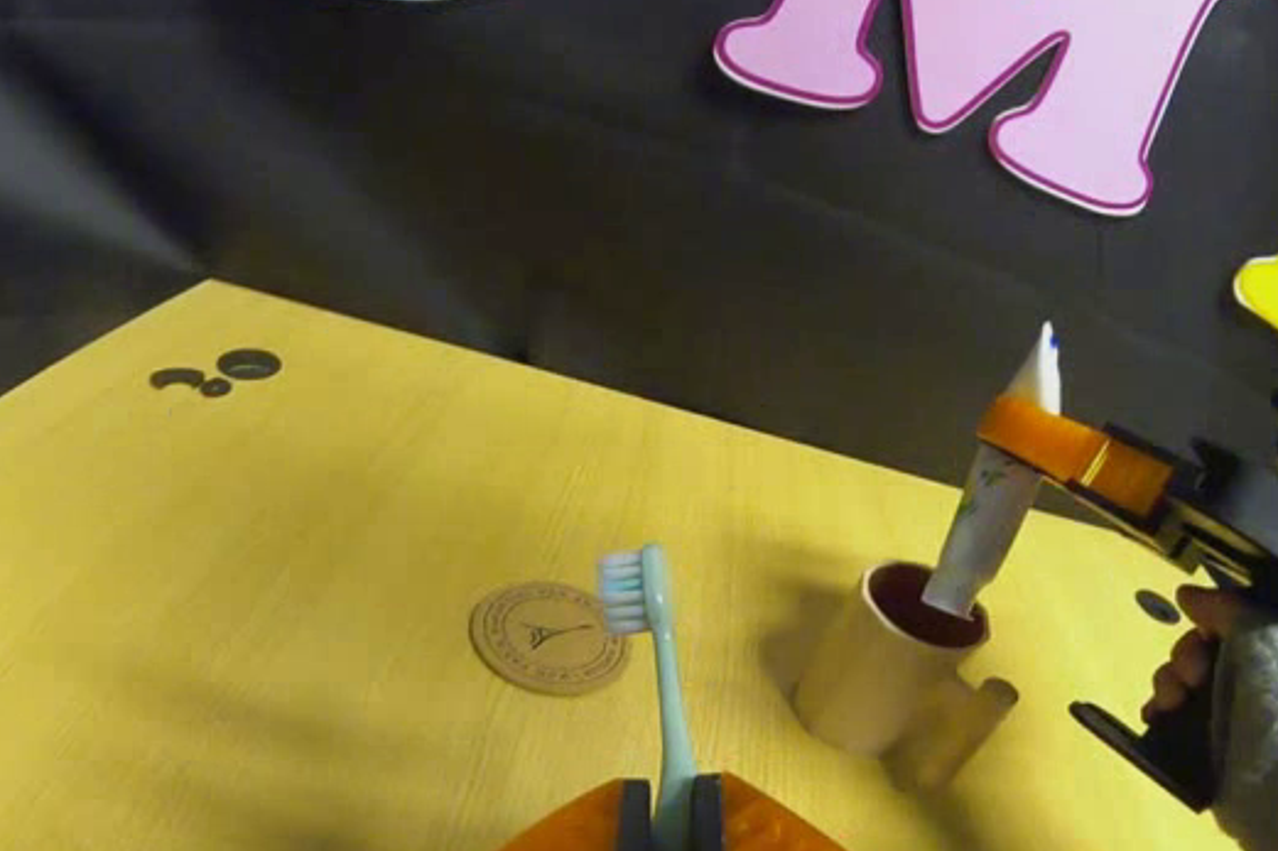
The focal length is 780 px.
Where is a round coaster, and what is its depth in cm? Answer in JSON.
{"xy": [545, 643], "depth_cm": 41.1}
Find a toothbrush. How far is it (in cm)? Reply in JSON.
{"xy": [643, 577], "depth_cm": 16.7}
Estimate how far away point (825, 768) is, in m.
0.385
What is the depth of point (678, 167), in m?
0.542
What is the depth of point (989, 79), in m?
0.474
